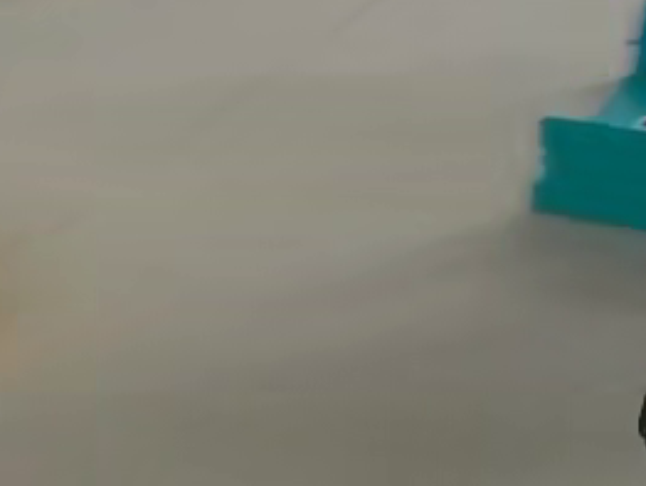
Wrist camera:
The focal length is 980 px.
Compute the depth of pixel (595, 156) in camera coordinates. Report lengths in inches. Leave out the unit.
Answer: 13.1
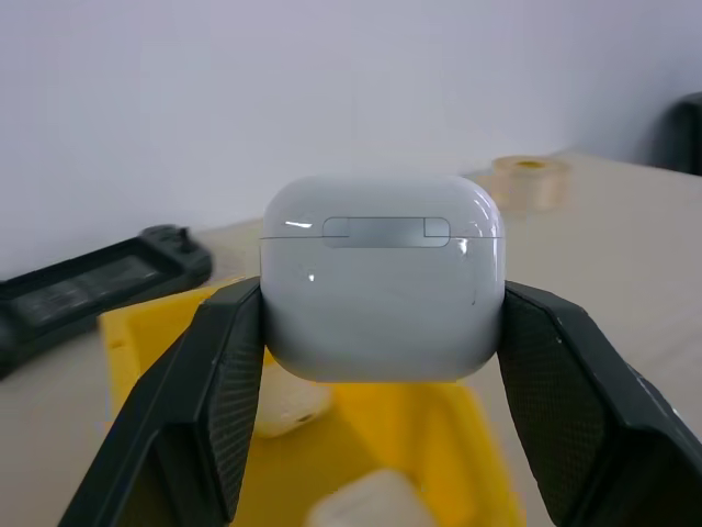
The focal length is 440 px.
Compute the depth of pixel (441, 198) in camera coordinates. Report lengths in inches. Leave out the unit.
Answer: 3.4
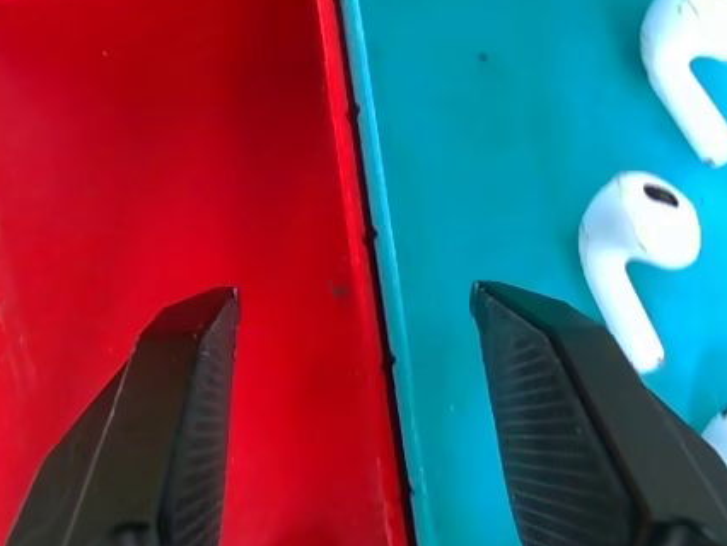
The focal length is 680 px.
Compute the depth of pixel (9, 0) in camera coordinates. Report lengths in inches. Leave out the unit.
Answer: 5.5
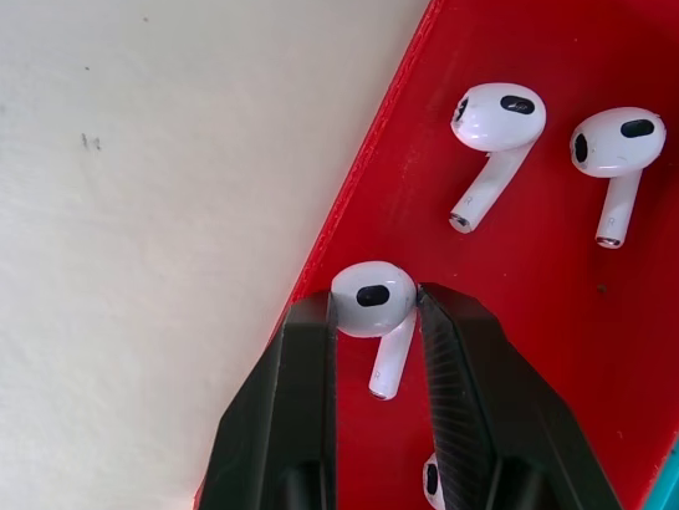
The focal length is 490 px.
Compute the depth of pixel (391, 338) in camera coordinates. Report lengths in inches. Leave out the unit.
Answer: 4.6
